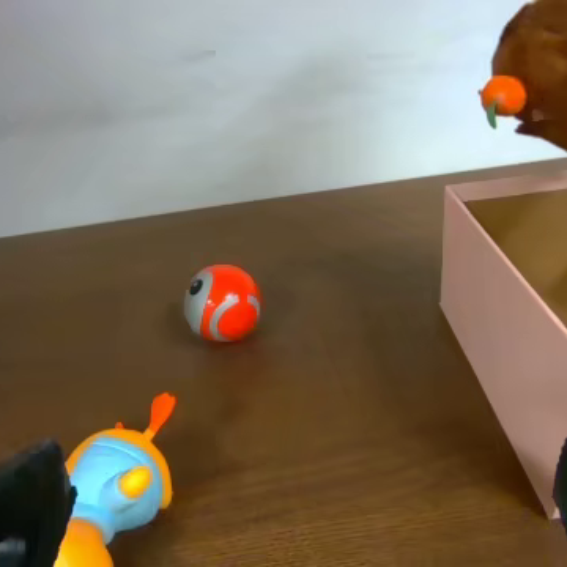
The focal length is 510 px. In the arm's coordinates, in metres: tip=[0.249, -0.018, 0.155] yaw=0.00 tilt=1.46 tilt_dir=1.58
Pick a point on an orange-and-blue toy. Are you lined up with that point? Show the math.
Orange-and-blue toy: pixel (118, 470)
Spot straight below the gripper: below the image
Offset right in the image ≈ -0.109 m
Offset up in the image ≈ 0.098 m
Image right, in the arm's axes = (cos(yaw), sin(yaw)) = (cos(0.00), sin(0.00)) = (1.000, 0.000)
Image up, in the arm's axes = (-sin(yaw), cos(yaw)) = (0.000, 1.000)
Move = offset right * image right + offset up * image up = -0.109 * (1.000, 0.000) + 0.098 * (0.000, 1.000) = (-0.109, 0.098) m
New position = tip + move = (0.249, -0.018) + (-0.109, 0.098) = (0.140, 0.080) m
Distance to move = sqrt((-0.109)^2 + 0.098^2) = 0.147 m
Lined up (within 0.02 m)? 0.147 >= 0.02, so no
